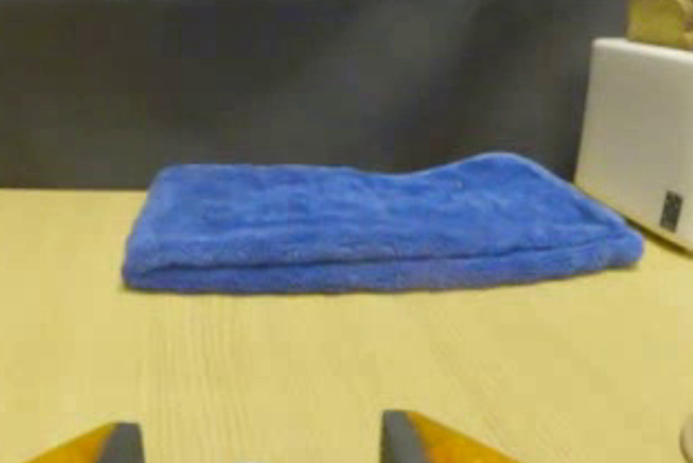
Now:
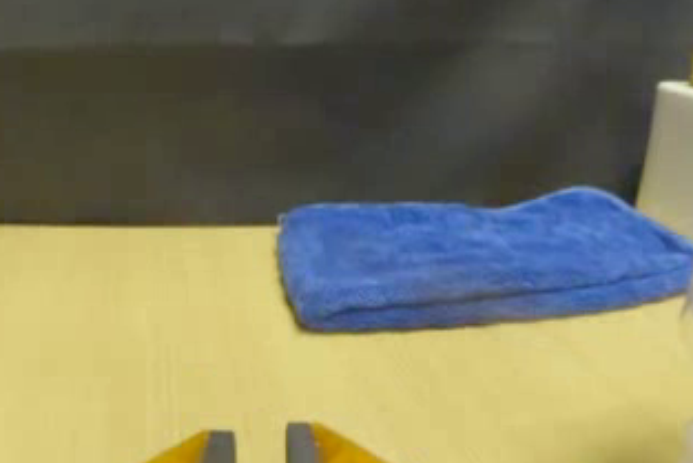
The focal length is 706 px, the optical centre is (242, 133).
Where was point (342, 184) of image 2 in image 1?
[229, 146]
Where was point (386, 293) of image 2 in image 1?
[214, 251]
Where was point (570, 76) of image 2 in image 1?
[487, 31]
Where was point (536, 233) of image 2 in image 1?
[430, 199]
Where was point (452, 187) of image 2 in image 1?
[353, 152]
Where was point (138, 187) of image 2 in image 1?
[14, 149]
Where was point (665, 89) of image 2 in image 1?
[601, 46]
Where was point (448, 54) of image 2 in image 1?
[341, 7]
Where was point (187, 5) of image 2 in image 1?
out of view
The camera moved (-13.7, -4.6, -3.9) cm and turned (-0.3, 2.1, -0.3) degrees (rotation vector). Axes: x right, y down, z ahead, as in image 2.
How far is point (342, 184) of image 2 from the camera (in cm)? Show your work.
Same point in image 1: (229, 146)
Lens distortion: too large to triangulate
Depth by eye ≈ 69.0 cm
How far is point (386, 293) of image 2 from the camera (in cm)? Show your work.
Same point in image 1: (214, 251)
Lens distortion: too large to triangulate
Depth by eye ≈ 48.5 cm
